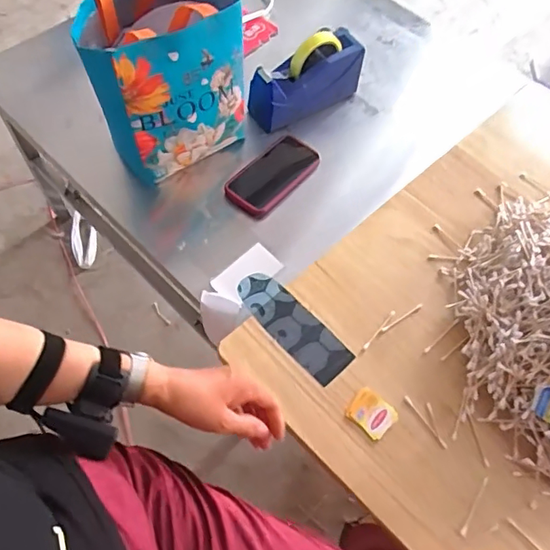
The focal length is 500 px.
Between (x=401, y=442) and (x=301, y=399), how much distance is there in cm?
12.8

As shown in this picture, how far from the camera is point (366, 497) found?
0.574 metres

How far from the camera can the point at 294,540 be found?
50.5 cm

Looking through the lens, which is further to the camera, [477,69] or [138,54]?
[477,69]

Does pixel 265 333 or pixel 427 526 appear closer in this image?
pixel 427 526

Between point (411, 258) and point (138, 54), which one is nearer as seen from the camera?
point (138, 54)

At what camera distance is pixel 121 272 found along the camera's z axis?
1.317m

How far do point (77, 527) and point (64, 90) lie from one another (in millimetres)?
1004

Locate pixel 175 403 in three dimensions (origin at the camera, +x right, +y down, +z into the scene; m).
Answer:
(-0.097, 0.126, 0.487)

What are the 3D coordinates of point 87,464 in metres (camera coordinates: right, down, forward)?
(-0.174, 0.176, 0.458)

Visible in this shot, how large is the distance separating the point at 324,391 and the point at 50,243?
1.003m

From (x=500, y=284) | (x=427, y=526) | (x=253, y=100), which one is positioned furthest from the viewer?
(x=253, y=100)

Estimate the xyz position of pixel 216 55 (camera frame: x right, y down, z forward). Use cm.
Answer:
(-8.4, -31.3, 72.3)

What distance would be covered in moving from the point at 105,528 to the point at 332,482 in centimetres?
79.9

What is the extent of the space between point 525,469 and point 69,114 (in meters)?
1.052

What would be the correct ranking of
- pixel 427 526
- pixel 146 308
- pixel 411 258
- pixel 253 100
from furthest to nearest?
pixel 146 308 → pixel 253 100 → pixel 411 258 → pixel 427 526

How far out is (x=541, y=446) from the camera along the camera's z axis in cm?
59.7

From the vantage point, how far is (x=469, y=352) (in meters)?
0.646

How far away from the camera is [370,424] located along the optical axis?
0.607 meters

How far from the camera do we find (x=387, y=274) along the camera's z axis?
724 mm

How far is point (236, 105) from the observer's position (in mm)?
829

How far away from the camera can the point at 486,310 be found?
647mm

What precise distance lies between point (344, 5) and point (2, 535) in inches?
47.01
